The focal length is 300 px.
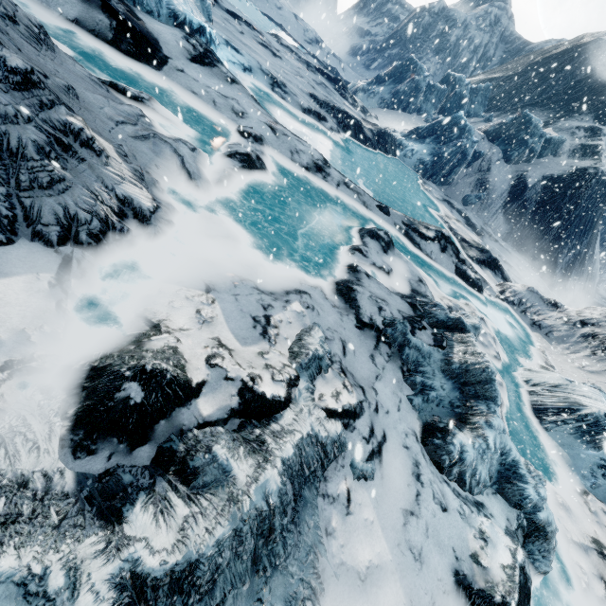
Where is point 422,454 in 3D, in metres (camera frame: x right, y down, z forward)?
(1.97, 2.50, 4.98)

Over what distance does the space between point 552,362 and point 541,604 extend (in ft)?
38.6

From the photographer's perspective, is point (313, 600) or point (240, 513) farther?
point (313, 600)

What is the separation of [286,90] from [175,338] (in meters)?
18.2

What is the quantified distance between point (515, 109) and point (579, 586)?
5478 cm

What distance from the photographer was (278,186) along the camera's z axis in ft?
29.9

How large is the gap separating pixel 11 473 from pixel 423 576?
446cm

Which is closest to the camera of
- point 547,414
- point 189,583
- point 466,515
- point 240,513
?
point 189,583

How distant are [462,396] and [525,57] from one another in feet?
215

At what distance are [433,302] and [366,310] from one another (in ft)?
7.93

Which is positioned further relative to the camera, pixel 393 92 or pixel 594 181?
pixel 393 92

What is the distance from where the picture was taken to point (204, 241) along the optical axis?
554 centimetres

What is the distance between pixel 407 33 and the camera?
71.1m

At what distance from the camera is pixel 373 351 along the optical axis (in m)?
5.96

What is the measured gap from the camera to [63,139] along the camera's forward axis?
4.10m

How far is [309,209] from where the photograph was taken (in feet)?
31.4

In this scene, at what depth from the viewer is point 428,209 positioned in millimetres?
20688

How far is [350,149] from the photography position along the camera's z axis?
1909cm

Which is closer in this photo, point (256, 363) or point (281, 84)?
point (256, 363)

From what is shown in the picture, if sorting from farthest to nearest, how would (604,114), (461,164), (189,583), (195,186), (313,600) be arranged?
(604,114), (461,164), (195,186), (313,600), (189,583)

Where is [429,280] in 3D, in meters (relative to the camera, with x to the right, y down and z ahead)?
(4.63, -0.81, 11.09)

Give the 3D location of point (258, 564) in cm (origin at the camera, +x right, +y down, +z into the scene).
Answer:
(-40, 231, 267)

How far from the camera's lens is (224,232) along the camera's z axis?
234 inches
